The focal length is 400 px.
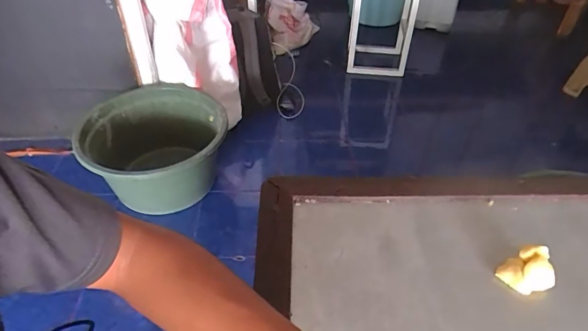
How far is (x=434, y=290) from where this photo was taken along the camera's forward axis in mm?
399

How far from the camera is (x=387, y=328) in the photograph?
14.44 inches

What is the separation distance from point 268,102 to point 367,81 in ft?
2.371

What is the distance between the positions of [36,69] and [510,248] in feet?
5.636

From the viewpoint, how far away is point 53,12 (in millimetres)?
1380

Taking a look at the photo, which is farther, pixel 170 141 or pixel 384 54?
pixel 384 54

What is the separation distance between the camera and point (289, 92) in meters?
1.935

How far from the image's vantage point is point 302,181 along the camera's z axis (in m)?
0.489

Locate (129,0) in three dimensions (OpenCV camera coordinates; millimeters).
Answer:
(-545, -547, 1320)

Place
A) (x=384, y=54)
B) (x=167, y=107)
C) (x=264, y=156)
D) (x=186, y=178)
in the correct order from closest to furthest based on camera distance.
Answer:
1. (x=186, y=178)
2. (x=167, y=107)
3. (x=264, y=156)
4. (x=384, y=54)

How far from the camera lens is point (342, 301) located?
38.3cm

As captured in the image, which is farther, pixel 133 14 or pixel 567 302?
pixel 133 14

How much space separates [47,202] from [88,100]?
1.494 meters

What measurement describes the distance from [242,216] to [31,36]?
111.3 centimetres

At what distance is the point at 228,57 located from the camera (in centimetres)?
159.5

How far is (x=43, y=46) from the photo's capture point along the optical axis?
1.479 metres

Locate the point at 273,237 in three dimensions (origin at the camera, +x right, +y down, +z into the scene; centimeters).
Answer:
(-2.2, 7.8, 43.2)

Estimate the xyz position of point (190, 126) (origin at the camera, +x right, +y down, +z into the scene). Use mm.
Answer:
(-401, -152, 1544)

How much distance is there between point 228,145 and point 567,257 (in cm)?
174.6

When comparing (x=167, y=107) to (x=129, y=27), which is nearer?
(x=129, y=27)

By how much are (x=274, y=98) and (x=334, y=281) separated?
155.0cm

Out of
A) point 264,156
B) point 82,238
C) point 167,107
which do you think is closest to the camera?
point 82,238

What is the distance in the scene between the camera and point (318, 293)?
1.269 feet
